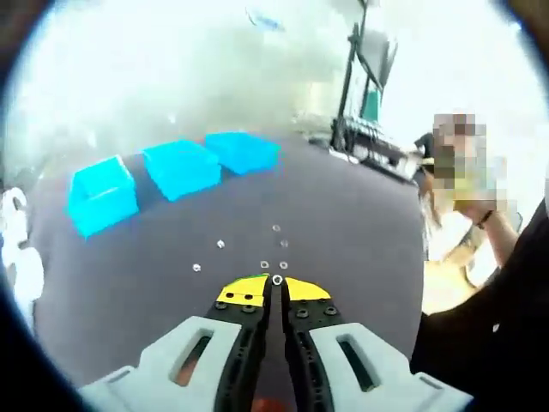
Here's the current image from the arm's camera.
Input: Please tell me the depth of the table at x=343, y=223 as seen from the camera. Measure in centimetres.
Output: It's 28.9 centimetres away.
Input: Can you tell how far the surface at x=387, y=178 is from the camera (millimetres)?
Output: Maybe 558 millimetres.
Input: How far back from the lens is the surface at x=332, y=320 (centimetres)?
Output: Around 6.1 centimetres.
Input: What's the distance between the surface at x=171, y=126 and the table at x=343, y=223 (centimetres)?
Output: Around 55.6 centimetres.
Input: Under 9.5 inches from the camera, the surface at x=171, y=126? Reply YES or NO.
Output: NO
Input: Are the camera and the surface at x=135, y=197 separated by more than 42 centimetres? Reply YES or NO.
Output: NO
